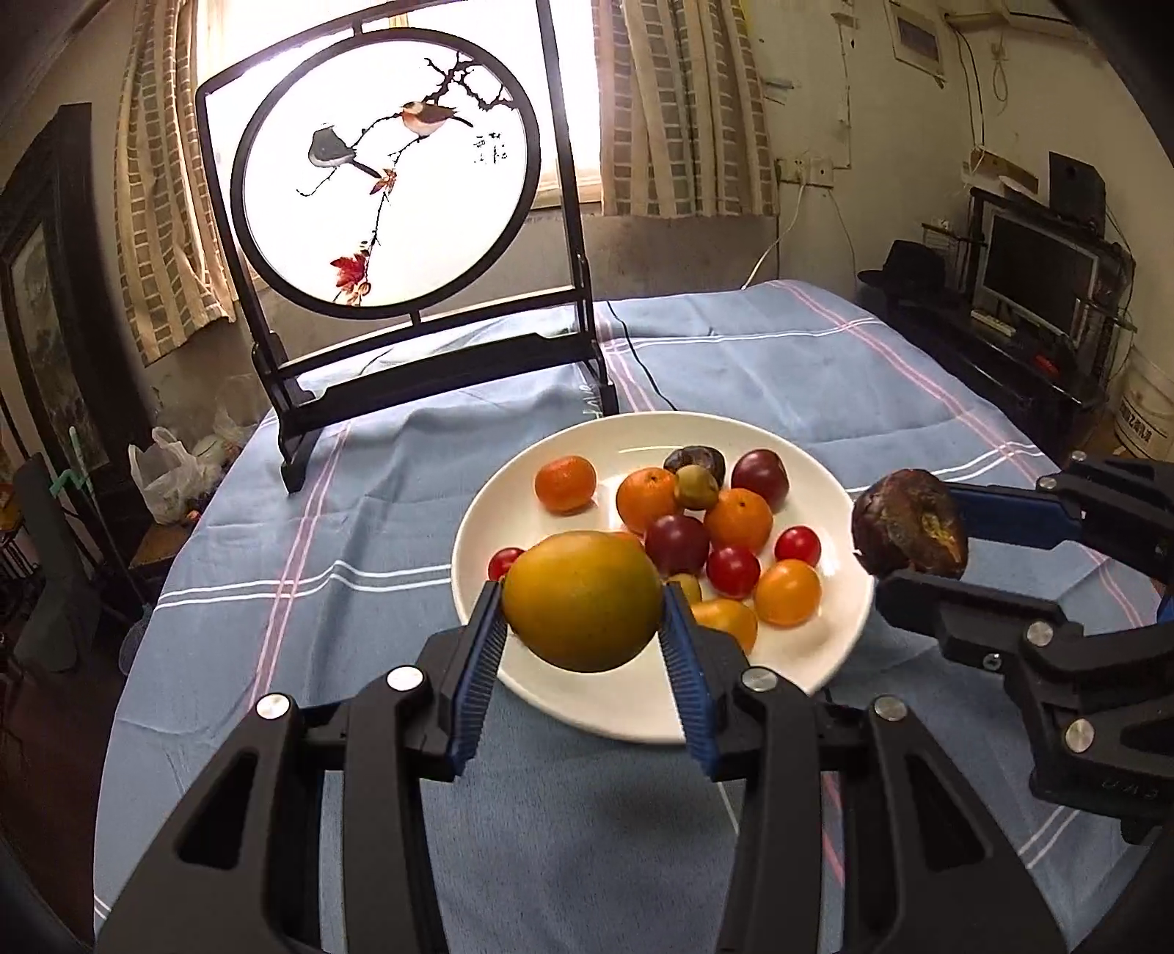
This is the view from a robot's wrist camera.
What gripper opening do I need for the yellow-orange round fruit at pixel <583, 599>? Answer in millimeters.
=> Something like 38 millimeters.
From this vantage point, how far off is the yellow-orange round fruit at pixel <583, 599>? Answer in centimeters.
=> Maybe 10.1 centimeters.
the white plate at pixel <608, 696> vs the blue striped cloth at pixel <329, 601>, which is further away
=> The blue striped cloth is deeper.
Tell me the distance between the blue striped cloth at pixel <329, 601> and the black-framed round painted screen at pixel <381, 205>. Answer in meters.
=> I get 0.342 meters.
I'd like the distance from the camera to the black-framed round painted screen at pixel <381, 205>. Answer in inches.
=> Looks like 13.0 inches.
